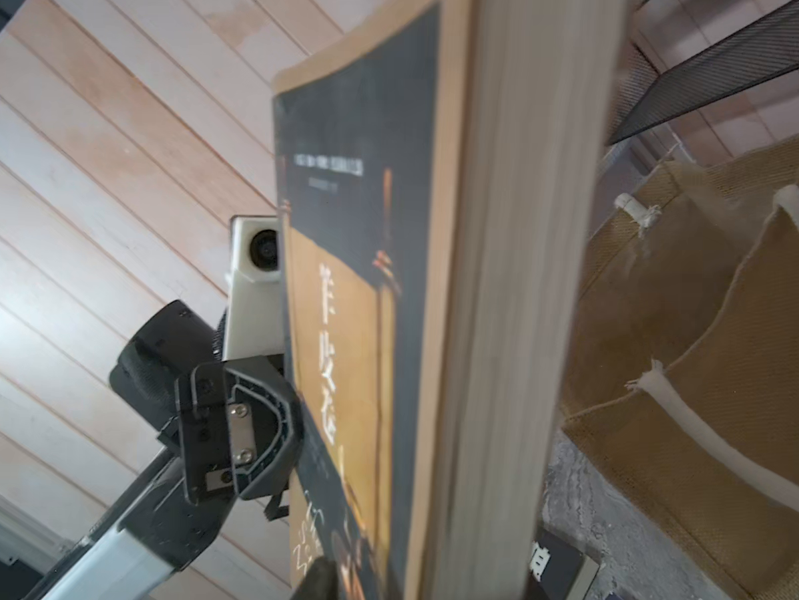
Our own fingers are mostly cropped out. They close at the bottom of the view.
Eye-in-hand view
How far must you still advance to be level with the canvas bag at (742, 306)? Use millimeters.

201 millimeters

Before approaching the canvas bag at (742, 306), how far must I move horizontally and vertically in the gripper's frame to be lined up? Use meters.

0.203 meters to the right, then 0.030 meters down

